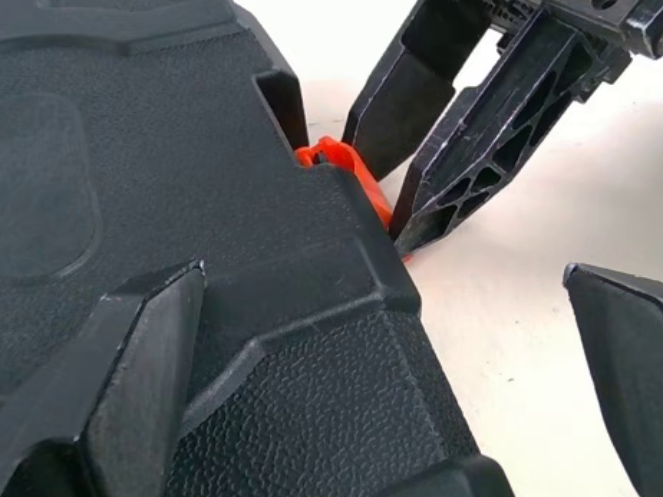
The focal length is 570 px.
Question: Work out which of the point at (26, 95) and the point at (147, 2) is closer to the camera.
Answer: The closer one is the point at (26, 95).

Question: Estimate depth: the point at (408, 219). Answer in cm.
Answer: 15.3 centimeters.

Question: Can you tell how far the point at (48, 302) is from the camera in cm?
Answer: Close to 10.1 centimeters.

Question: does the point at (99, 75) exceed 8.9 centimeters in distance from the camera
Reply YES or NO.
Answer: YES

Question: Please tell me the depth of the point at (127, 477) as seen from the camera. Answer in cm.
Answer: The depth is 6.7 centimeters.

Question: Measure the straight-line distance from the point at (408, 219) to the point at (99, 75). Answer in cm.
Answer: Approximately 8.5 centimeters.

